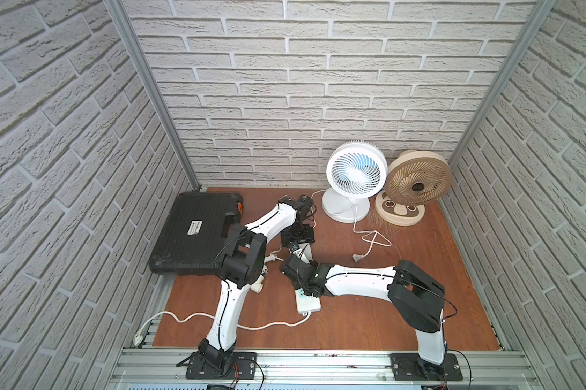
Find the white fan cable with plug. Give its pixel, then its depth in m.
(373, 237), 0.926 m
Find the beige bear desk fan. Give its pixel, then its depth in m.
(415, 179), 0.919 m
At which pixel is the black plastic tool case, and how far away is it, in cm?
(198, 228), 98.2 cm
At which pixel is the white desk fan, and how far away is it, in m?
(356, 171), 0.905 m
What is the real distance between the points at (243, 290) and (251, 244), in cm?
11.2
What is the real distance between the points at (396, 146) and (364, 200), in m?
0.270
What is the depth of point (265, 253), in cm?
60.1
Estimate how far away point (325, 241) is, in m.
1.038
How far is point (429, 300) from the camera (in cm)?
50.3
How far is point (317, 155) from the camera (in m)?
1.127
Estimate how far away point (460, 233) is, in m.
1.105
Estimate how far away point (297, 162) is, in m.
1.157
